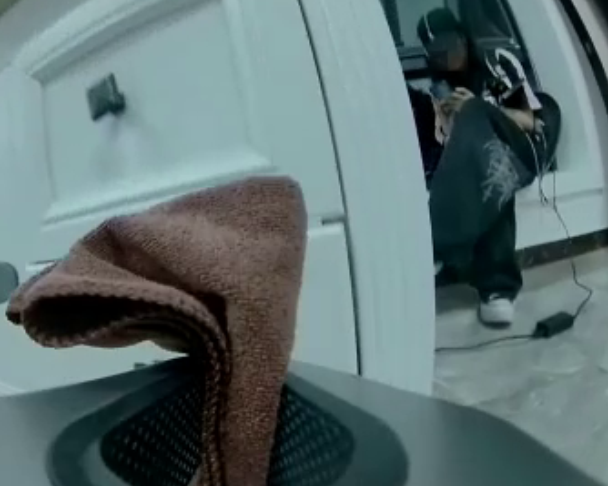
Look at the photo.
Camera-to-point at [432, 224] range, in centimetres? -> 79.2
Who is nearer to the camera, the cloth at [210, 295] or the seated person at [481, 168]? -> cloth
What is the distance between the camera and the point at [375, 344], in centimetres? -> 18.3
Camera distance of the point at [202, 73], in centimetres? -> 15.9
